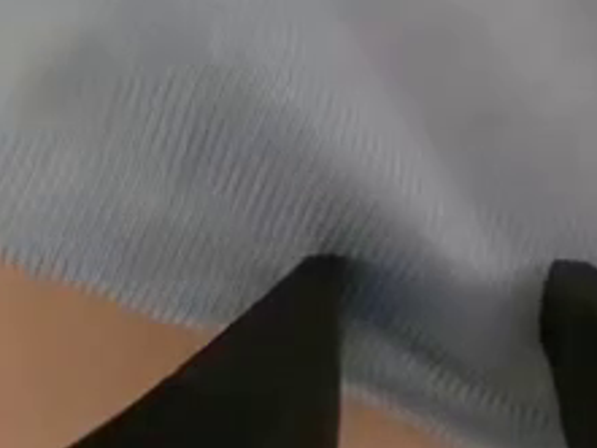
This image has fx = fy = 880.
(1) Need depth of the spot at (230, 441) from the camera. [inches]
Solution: About 2.6 inches from the camera.
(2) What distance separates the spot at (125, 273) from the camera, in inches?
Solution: About 4.2 inches.
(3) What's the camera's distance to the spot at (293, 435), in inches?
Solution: About 3.0 inches.
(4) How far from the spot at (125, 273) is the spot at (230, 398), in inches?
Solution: Best guess: 1.5 inches.
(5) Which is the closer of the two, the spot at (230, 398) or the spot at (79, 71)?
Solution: Pretty sure it's the spot at (230, 398).
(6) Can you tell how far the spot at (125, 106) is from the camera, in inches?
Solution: Looks like 4.1 inches.
